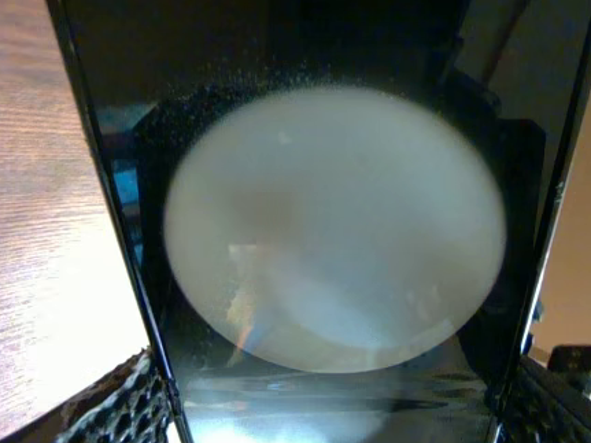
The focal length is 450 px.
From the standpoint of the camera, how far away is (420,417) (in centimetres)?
8.8

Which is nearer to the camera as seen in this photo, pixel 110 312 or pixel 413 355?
pixel 413 355

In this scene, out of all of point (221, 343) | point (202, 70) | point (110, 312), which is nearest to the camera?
point (202, 70)

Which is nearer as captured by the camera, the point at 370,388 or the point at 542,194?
the point at 542,194

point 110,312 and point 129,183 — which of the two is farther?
point 110,312

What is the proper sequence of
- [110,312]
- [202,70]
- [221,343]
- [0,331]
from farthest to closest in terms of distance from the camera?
[110,312]
[0,331]
[221,343]
[202,70]

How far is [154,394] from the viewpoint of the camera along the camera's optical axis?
8.7 cm

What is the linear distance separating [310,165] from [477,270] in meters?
0.032

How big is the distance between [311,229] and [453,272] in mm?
24

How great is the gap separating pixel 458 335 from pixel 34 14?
0.212 m

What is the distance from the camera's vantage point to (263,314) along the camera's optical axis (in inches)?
3.03

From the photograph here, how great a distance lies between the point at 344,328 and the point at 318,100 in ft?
0.127

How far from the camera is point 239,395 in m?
0.088

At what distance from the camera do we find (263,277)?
7.3cm

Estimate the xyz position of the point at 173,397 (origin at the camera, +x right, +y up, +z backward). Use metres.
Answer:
(-0.024, -0.035, -0.091)

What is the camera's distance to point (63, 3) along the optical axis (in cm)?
5.9

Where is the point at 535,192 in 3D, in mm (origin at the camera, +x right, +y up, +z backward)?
(36, 4, -64)

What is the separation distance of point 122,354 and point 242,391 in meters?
0.235

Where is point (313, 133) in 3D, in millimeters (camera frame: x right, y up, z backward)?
(3, 12, -62)

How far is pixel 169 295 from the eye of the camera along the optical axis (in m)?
0.078

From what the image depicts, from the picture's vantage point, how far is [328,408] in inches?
3.47

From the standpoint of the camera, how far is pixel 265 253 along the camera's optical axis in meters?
0.071
